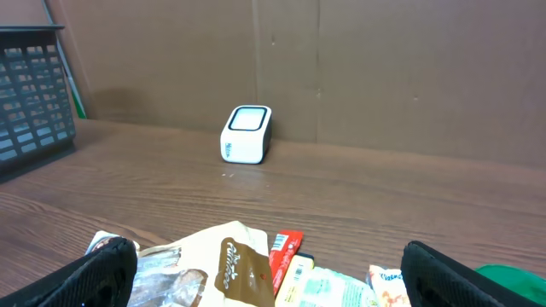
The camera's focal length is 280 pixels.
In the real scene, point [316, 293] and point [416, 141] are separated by 42.6 centimeters, point to point.
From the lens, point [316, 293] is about 25.8 centimeters away.
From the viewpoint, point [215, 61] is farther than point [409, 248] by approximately 58.1 centimeters.
